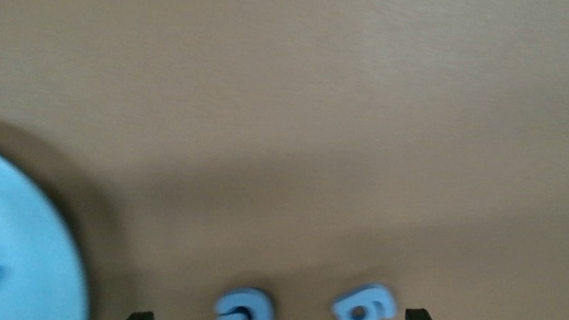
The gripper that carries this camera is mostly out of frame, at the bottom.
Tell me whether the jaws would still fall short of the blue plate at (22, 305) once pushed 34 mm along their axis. Yes
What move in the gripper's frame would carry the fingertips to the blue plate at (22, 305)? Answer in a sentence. It's 153 mm to the left, 30 mm down and 76 mm forward in the gripper's frame.
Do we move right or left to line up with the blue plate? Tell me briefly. Hmm, left.
